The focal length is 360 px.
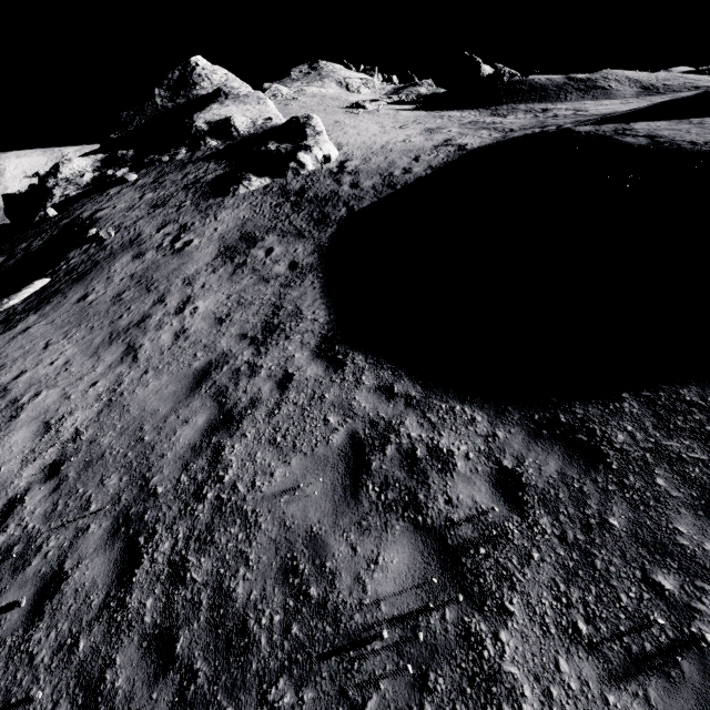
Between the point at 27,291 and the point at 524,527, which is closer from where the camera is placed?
the point at 524,527

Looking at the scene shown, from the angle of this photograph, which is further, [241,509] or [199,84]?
[199,84]

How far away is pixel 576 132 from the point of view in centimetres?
1228

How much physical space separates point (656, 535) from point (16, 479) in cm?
905

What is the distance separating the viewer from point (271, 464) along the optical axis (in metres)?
5.14

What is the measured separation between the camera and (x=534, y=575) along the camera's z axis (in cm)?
348

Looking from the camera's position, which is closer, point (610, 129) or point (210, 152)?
point (610, 129)

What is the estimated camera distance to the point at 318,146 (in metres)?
20.2

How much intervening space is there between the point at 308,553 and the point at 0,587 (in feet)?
13.7

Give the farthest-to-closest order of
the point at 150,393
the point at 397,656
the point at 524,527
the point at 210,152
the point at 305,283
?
the point at 210,152 → the point at 305,283 → the point at 150,393 → the point at 524,527 → the point at 397,656

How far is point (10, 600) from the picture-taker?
4.44m

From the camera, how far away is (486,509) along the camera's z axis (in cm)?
407

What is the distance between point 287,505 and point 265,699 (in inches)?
70.9

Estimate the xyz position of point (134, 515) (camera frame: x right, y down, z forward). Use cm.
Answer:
(-309, 225, 498)

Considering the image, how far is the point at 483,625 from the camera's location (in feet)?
10.6

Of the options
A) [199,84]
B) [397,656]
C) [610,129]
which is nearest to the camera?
[397,656]

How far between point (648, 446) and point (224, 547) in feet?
17.1

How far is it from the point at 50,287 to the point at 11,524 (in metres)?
12.2

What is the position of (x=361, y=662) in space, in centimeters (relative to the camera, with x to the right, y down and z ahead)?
(6, 281, 324)

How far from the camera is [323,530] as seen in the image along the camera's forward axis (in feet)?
13.8

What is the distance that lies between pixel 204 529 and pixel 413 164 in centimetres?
1805

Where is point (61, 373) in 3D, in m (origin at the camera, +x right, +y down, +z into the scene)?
(-7.02, 0.44, 8.49)

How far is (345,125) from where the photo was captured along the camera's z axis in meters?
28.4
